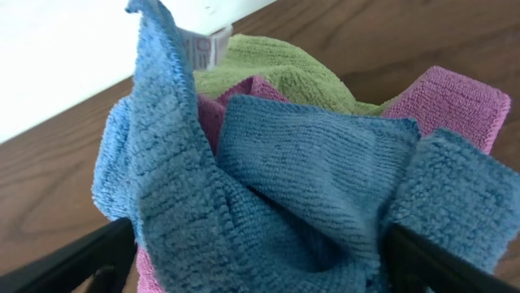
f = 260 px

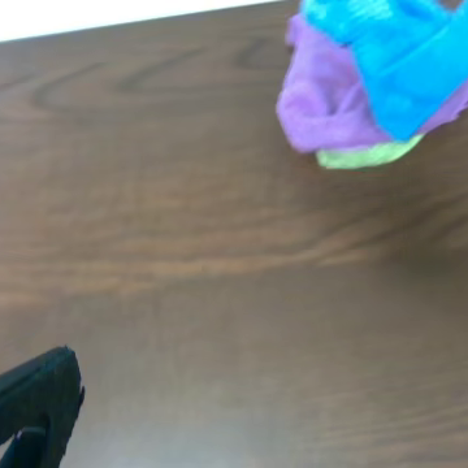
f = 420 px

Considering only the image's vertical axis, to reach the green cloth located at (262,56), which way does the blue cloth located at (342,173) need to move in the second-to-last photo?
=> up
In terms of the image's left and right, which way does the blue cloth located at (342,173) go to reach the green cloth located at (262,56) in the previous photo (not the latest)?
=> left
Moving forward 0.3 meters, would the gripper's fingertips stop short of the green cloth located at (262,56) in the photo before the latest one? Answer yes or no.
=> no
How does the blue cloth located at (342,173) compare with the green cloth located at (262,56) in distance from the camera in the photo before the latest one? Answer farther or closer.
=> closer
